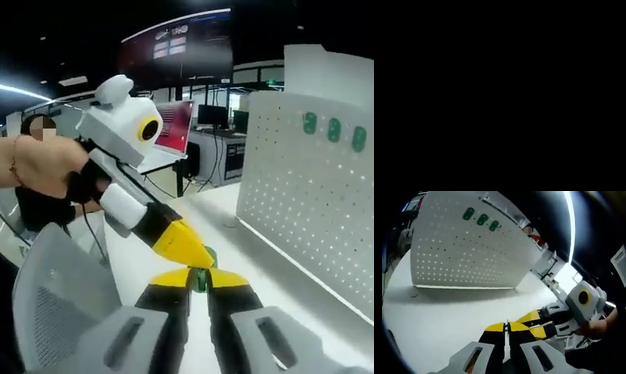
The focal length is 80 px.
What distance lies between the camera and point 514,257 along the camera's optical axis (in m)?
0.414

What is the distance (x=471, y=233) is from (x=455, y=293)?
25.7 cm

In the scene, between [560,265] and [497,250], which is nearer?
[497,250]

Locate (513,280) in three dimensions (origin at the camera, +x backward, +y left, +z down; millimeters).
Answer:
(-586, -59, -29)

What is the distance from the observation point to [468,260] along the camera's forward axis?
0.283m

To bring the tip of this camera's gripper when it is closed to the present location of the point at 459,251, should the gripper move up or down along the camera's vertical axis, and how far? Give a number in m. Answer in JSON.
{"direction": "up", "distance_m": 0.164}

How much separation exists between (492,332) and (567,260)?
19.857ft

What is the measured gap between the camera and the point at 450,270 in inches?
10.20

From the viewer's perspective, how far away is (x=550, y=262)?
1949mm

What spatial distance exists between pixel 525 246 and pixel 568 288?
210.00 inches

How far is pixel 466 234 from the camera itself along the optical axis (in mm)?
202

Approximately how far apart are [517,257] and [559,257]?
5731 mm

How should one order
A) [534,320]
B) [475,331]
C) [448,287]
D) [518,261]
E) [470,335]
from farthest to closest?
[518,261], [448,287], [475,331], [470,335], [534,320]

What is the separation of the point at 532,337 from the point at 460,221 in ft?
0.987

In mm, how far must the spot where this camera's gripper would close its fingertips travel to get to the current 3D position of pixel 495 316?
254

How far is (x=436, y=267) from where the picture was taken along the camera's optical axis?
21.3 centimetres

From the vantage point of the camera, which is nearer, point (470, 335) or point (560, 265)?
point (470, 335)

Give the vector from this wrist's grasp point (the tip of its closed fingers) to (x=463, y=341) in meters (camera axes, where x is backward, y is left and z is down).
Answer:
(-0.064, 0.133, 0.134)

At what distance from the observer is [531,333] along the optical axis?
0.225ft

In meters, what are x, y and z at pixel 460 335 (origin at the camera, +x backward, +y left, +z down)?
(-0.200, 0.147, 0.169)

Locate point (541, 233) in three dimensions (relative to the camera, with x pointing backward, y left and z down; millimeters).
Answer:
(-3481, -1969, -2783)

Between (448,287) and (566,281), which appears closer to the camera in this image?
(448,287)

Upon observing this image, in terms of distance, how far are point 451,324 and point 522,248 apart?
1.531 feet

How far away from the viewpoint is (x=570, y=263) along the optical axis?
3.882 metres

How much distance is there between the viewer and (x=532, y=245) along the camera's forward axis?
0.415 metres

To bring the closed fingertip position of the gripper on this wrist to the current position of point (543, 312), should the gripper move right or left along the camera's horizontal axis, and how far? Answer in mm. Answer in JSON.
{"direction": "right", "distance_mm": 75}

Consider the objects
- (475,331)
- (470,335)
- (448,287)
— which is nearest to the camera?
(470,335)
